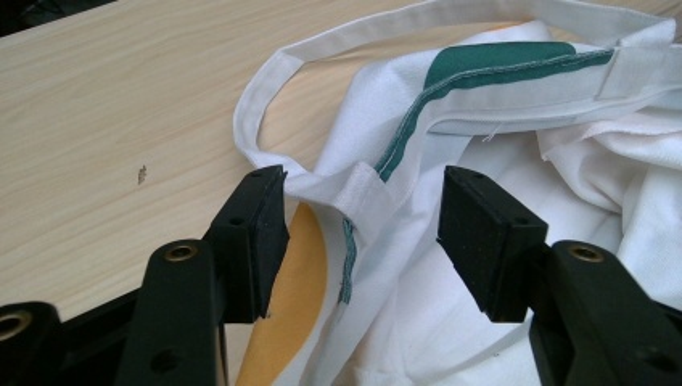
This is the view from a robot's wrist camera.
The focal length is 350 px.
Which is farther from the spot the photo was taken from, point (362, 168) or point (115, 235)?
point (115, 235)
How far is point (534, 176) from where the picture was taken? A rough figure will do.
25 centimetres
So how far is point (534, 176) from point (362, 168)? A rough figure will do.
17 centimetres
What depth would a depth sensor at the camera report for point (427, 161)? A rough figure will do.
19 centimetres
